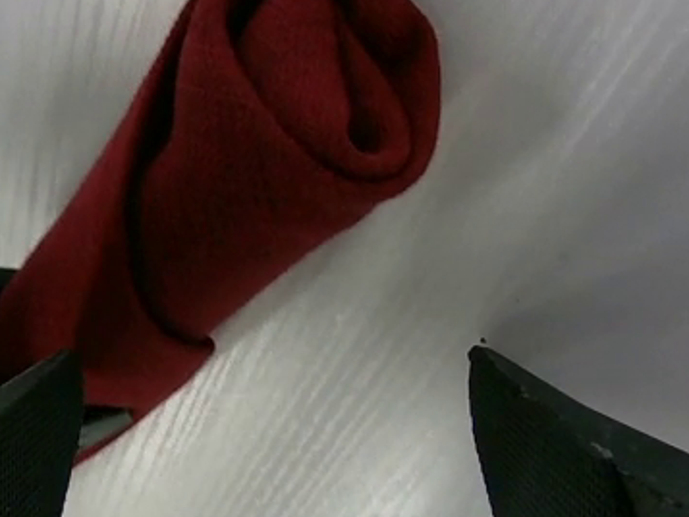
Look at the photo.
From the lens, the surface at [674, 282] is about 0.129 metres away.
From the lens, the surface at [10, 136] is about 0.190 metres away.
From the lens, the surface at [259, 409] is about 0.188 metres away.
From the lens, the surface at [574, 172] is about 0.129 metres away.
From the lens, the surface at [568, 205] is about 0.132 metres away.
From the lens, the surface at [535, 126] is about 0.129 metres away.
